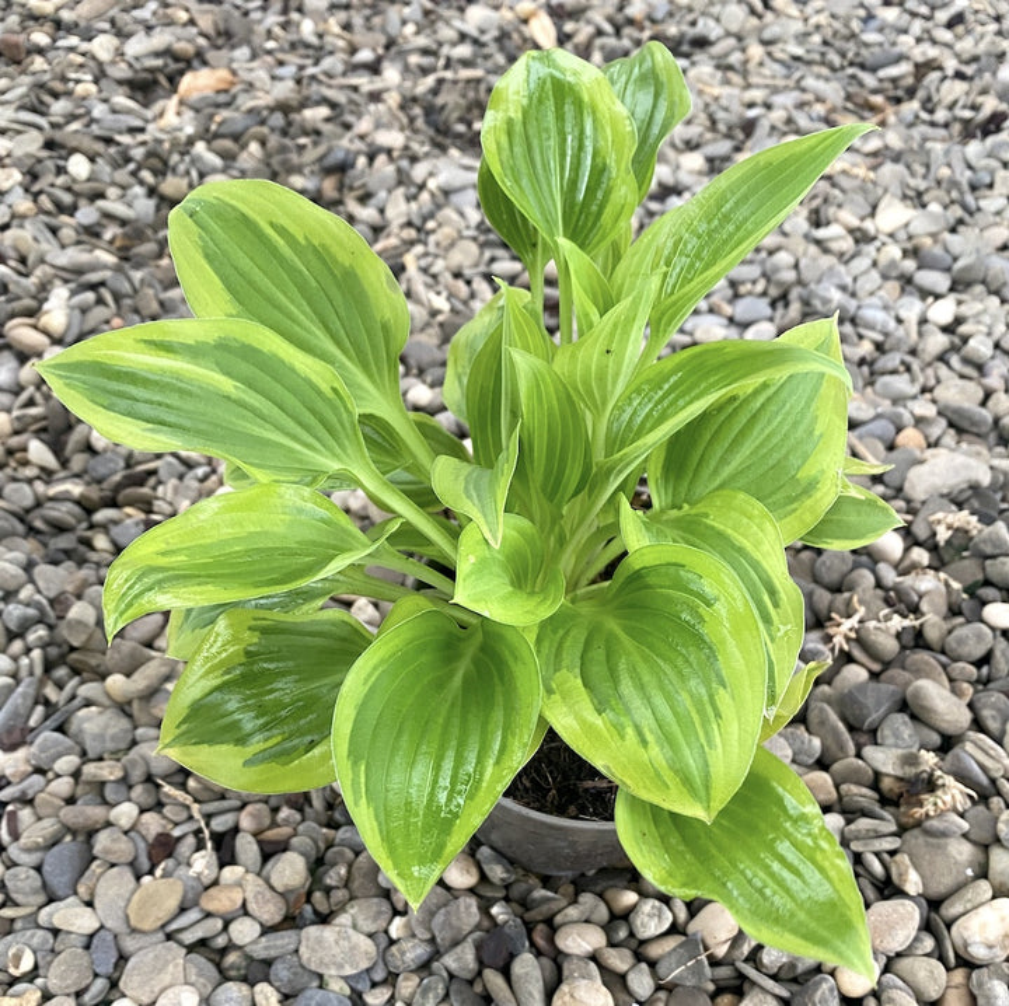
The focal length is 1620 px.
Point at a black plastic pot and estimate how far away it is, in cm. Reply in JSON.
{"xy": [551, 841], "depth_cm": 76.7}
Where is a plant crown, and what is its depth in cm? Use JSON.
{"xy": [502, 505], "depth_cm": 63.6}
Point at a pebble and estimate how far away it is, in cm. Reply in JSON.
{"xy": [335, 950], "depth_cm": 78.8}
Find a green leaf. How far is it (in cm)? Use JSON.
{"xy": [212, 397], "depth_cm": 65.4}
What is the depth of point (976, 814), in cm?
83.0
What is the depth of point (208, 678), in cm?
72.7
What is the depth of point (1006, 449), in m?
1.02
